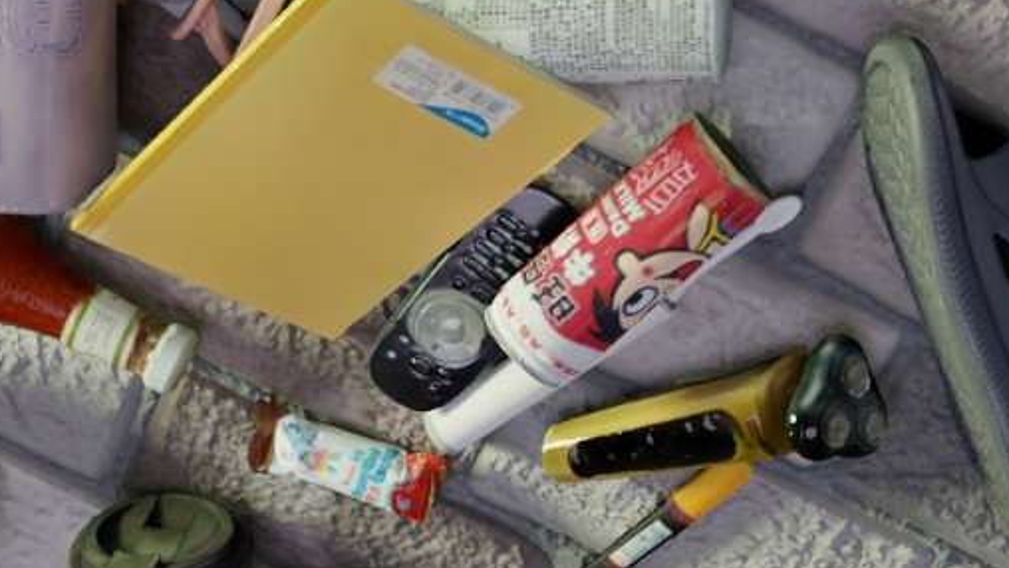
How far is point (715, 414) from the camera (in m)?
0.84
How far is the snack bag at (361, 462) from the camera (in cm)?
92.3
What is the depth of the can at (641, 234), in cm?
81.9
